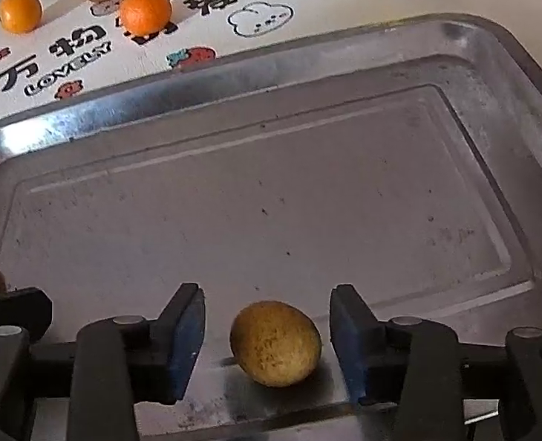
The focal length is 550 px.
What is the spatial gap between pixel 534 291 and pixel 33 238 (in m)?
0.212

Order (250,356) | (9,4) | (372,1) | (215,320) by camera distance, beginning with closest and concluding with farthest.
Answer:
(250,356) < (215,320) < (372,1) < (9,4)

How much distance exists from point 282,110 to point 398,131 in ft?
0.192

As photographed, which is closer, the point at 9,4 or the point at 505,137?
the point at 505,137

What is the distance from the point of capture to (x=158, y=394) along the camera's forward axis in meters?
0.099

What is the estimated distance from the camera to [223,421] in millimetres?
172

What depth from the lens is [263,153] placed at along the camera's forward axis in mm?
250

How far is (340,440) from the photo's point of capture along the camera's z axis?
0.472ft

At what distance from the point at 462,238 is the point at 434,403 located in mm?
136

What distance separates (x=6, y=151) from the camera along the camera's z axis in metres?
0.287

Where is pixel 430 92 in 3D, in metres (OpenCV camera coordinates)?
(0.076, -0.060, 0.253)

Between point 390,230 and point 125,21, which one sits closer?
point 390,230

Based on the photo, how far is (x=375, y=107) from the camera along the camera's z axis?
25.5 cm

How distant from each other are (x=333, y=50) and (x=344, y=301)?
0.596ft

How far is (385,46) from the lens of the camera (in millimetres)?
271

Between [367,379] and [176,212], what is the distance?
153 millimetres

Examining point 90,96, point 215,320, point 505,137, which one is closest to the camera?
point 215,320

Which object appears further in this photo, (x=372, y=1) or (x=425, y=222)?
(x=372, y=1)

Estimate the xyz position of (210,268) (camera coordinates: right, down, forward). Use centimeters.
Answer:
(-2.3, 1.8, 21.4)

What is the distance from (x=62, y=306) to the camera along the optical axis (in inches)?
8.46

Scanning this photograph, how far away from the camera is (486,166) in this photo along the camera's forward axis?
216mm

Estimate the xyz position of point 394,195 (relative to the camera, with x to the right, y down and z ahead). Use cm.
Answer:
(4.9, -1.0, 21.8)

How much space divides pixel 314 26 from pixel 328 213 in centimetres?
14.8
